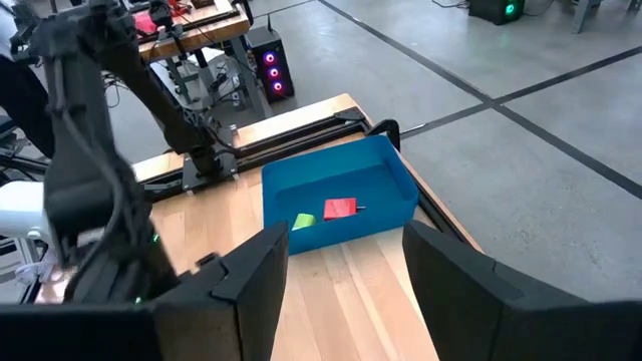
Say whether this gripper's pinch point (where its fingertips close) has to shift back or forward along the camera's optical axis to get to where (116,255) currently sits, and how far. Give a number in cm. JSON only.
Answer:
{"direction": "forward", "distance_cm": 17.7}

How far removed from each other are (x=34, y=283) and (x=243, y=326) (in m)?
0.769

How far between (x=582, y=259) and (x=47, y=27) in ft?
5.608

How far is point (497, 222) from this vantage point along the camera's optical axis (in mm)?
1490

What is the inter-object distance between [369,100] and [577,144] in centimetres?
130.5

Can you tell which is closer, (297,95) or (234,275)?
(234,275)

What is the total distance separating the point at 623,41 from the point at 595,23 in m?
0.389

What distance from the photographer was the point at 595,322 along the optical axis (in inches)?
1.63

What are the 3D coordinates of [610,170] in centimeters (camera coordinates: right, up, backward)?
(141.7, 3.6, -157.4)

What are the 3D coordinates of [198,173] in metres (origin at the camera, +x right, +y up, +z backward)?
(-0.272, 0.010, -0.730)

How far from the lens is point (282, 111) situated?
2.559 m

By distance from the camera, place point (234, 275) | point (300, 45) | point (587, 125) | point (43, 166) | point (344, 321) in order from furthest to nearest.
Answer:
point (300, 45) → point (587, 125) → point (43, 166) → point (344, 321) → point (234, 275)

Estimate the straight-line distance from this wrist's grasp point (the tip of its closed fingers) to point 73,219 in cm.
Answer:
30.5

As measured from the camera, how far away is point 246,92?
7.974 feet

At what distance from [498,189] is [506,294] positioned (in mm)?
1785

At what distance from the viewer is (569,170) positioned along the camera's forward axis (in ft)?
5.320

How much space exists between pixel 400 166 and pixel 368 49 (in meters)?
2.805

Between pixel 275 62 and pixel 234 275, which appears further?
pixel 275 62

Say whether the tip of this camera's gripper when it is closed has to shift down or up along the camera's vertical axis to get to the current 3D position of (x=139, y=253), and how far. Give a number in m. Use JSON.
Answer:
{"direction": "down", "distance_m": 0.051}

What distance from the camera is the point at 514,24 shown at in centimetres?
293.8

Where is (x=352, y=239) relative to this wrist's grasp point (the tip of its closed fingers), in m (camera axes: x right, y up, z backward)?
(0.045, -0.084, -0.442)

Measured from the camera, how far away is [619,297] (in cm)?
116.5

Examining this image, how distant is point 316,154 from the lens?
658 millimetres

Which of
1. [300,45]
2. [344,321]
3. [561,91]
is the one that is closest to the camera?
[344,321]

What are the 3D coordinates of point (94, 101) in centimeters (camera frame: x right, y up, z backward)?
(-23.1, 7.9, -33.3)

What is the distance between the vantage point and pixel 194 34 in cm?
166.2

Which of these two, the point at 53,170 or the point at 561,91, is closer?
the point at 53,170
